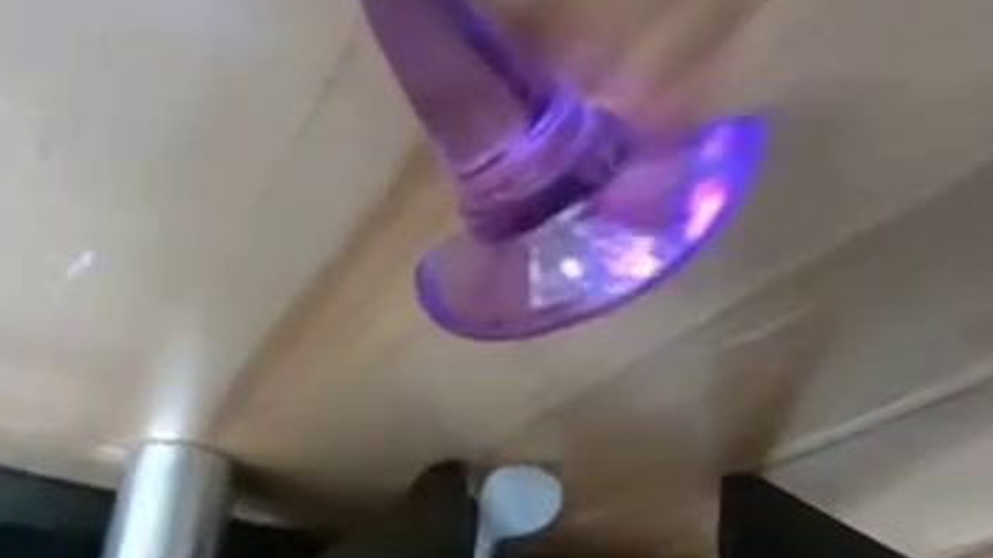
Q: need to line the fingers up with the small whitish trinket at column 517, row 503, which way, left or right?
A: left
